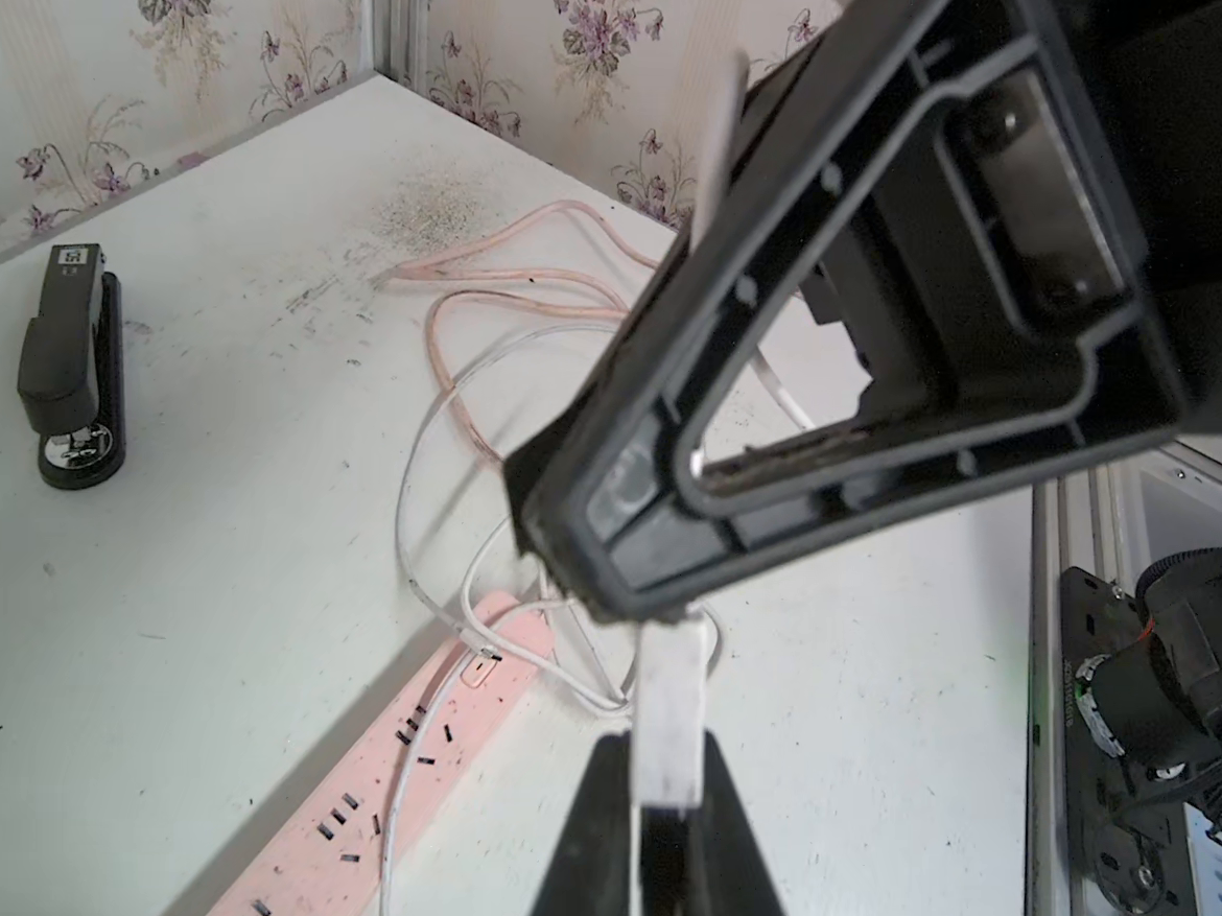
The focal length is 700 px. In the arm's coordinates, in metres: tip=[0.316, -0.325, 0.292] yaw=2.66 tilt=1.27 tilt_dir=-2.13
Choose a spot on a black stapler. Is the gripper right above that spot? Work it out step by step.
Black stapler: pixel (73, 370)
Spot straight below the gripper: (659, 764)
Error right in the picture: about -0.249 m
Error up in the picture: about 0.216 m
Picture right, in the arm's axes = (cos(yaw), sin(yaw)) = (cos(2.66), sin(2.66)) = (-0.886, 0.463)
Picture up, in the arm's axes = (-sin(yaw), cos(yaw)) = (-0.463, -0.886)
Move = error right * picture right + error up * picture up = -0.249 * (-0.886, 0.463) + 0.216 * (-0.463, -0.886) = (0.121, -0.307) m
Target = tip + move = (0.316, -0.325) + (0.121, -0.307) = (0.437, -0.632) m
Length of the move = sqrt(0.121^2 + (-0.307)^2) = 0.330 m
Lined up (within 0.02 m)? 0.330 >= 0.02, so no
